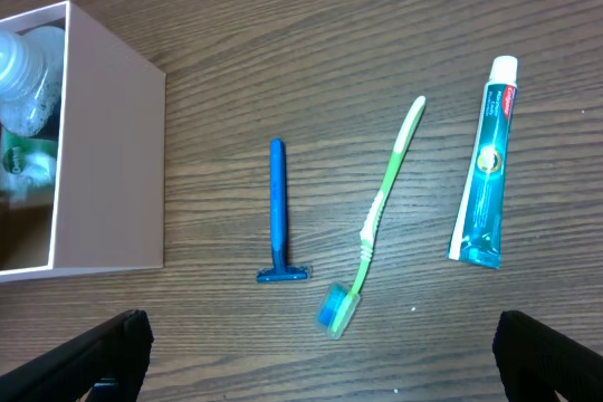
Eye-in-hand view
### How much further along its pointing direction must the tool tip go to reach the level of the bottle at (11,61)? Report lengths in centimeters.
16.5 centimeters

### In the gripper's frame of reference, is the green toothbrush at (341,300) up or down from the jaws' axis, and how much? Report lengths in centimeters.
Down 10.1 centimeters

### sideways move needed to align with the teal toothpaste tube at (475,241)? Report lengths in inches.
Right 4.1 inches

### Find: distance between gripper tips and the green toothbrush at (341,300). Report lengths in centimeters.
16.8 centimeters

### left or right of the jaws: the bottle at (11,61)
Left

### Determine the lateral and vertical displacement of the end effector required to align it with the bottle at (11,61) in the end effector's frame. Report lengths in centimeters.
Left 19.1 centimeters and up 5.6 centimeters

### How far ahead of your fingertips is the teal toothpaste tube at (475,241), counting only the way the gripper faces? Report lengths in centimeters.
13.8 centimeters

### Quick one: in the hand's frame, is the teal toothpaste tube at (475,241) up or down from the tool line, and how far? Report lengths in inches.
Down 2.2 inches

